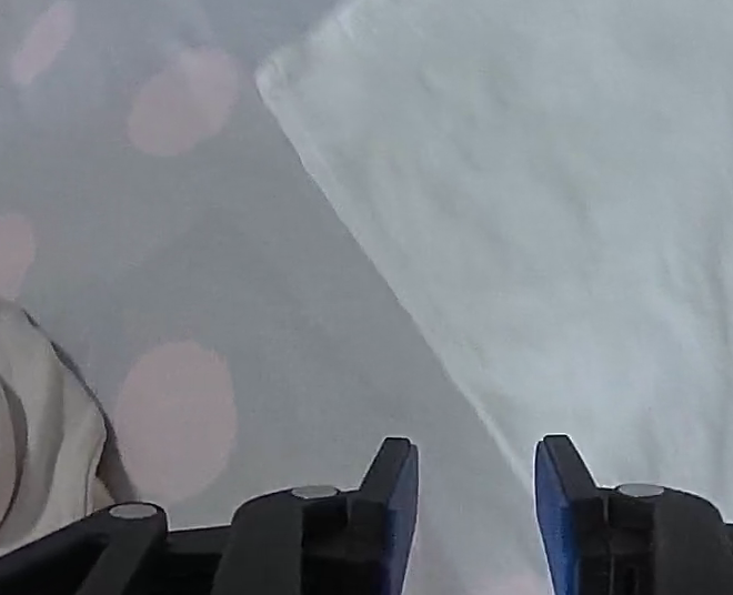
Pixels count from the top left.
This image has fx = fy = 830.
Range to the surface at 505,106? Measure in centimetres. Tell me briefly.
Roughly 33.1 cm from the viewpoint.
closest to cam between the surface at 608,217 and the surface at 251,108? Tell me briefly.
The surface at 608,217, it seems.
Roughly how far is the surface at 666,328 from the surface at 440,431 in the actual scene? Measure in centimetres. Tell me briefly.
Close to 8.7 cm.
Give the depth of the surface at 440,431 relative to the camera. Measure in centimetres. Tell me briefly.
Estimated at 29.0 cm.
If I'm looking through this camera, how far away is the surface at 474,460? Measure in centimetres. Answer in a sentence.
It's roughly 28.0 cm from the lens.
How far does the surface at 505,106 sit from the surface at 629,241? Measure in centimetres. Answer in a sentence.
They're about 8.0 cm apart.
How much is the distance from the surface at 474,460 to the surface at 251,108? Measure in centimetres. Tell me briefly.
Close to 20.7 cm.
